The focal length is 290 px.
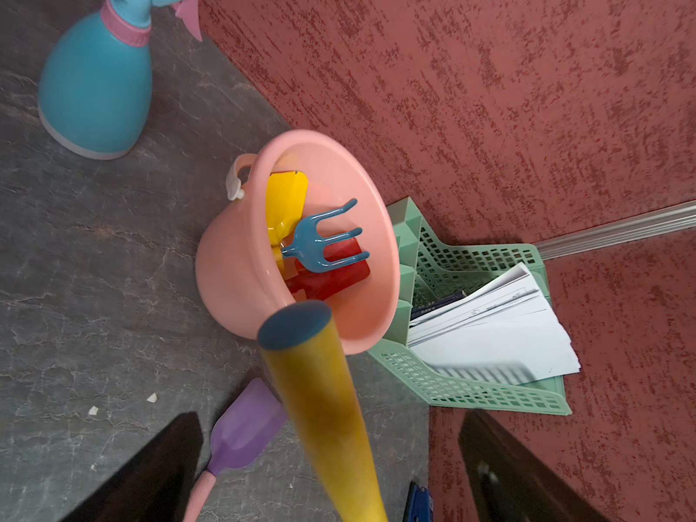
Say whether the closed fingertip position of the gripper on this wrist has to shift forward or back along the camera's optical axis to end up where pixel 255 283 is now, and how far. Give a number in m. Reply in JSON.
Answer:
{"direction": "forward", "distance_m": 0.155}

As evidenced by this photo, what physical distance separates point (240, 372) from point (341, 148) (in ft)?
0.949

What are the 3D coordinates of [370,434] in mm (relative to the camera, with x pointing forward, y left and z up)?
(538, -39, -295)

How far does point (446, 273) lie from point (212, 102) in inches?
23.56

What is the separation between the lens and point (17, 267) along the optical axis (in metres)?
0.235

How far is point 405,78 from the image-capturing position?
48.7cm

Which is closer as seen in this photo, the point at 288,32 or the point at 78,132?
the point at 78,132

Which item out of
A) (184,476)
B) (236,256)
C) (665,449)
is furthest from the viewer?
(665,449)

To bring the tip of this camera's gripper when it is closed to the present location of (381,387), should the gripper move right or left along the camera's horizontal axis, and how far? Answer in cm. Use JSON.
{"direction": "right", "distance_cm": 7.0}

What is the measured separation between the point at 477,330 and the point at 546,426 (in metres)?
0.243

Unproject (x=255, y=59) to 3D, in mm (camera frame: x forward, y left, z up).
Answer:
(497, 162, 327)

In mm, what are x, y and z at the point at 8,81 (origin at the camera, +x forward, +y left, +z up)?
(256, 322, 158)

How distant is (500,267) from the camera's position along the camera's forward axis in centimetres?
77.3

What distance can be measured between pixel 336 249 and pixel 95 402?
11.42 inches

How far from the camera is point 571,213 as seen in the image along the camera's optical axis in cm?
65.8

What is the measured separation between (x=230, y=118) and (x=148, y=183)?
0.581 ft

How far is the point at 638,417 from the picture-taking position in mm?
525

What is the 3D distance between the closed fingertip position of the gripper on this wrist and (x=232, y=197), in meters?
0.184

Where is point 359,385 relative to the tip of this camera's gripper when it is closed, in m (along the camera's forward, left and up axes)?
(0.449, -0.026, -0.164)

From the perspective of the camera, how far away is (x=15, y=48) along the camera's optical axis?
265 millimetres

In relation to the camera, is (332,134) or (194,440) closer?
(194,440)

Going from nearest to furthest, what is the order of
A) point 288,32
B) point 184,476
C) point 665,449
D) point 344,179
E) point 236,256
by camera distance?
1. point 184,476
2. point 236,256
3. point 344,179
4. point 288,32
5. point 665,449

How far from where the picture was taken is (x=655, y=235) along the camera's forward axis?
63.2 centimetres

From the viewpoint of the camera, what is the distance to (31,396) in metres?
0.226

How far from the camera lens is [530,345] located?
0.548 m

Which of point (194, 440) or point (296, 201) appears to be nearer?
point (194, 440)

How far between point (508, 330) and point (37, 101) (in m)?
0.692
